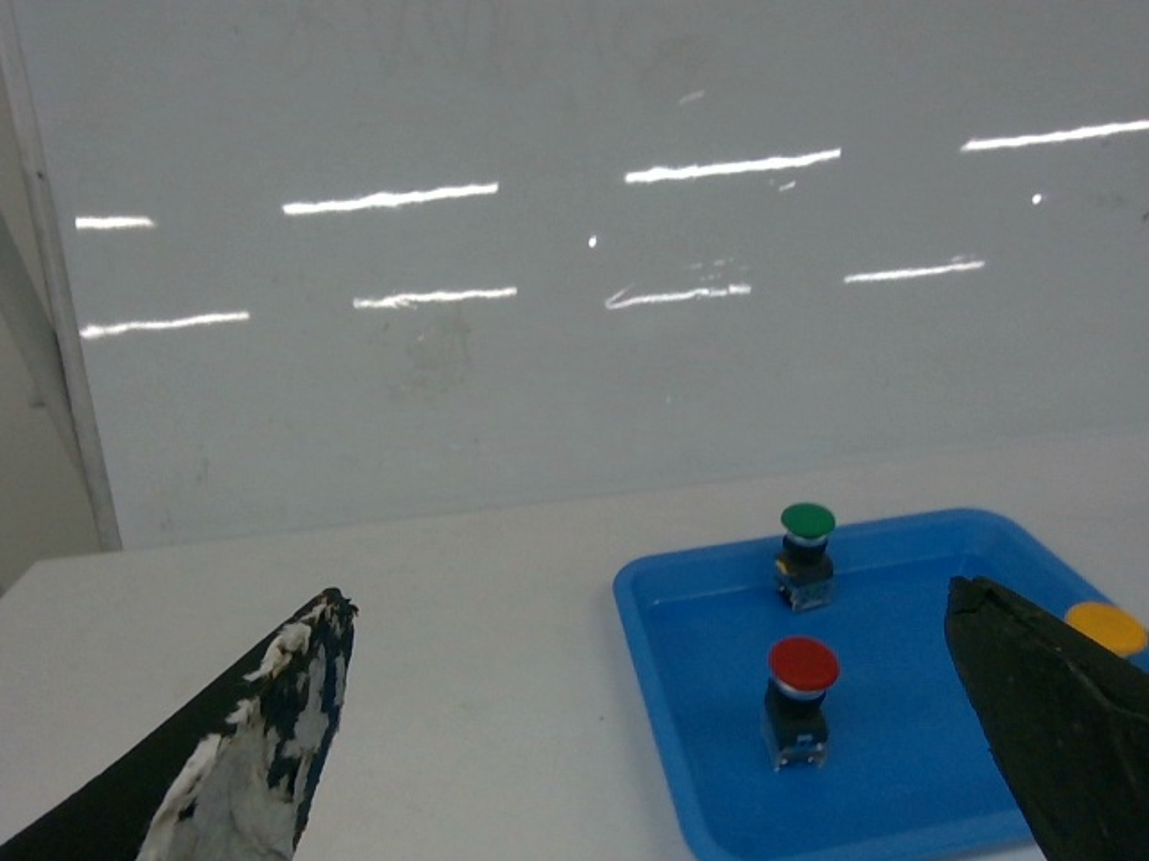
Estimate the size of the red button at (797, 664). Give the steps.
Real span ≈ 3.7 cm
Endpoints: (770, 658), (840, 674)
Apparent span = sqrt((840 - 770)^2 + (674 - 658)^2) = 72 px
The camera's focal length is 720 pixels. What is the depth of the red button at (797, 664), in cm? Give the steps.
Depth = focal length * real span / apparent span = 720 * 3.7 / 72 = 37.0 cm
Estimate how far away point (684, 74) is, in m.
0.651
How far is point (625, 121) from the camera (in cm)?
65.5
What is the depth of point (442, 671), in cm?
51.5
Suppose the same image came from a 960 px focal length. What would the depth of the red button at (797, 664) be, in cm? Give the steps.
Depth = focal length * real span / apparent span = 960 * 3.7 / 72 = 49.3 cm
